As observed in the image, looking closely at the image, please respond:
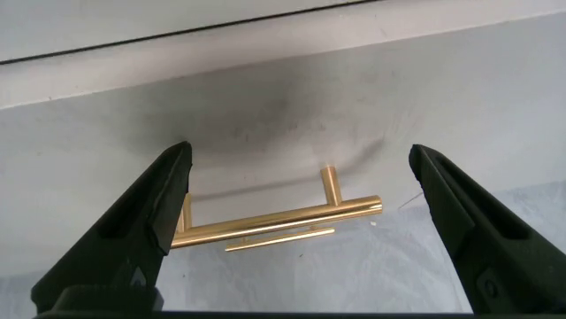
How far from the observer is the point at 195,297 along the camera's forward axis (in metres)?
0.587

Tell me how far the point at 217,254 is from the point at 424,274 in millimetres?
415

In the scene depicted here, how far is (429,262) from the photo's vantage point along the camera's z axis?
56.5 centimetres

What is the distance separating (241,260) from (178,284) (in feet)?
0.467

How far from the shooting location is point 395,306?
544 mm

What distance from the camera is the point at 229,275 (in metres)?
0.589

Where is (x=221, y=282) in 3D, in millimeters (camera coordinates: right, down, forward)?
(-123, 247, 587)

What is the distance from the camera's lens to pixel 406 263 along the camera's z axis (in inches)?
22.33

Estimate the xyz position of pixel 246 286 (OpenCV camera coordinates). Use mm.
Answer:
(-72, 252, 578)

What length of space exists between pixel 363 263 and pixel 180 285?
0.374 m

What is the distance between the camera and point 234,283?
0.582 m

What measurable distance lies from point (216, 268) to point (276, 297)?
136 millimetres

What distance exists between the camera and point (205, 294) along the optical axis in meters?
0.584

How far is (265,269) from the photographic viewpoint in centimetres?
58.4

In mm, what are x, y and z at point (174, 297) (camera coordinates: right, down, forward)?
(-220, 280, 592)

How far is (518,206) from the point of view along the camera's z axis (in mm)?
594
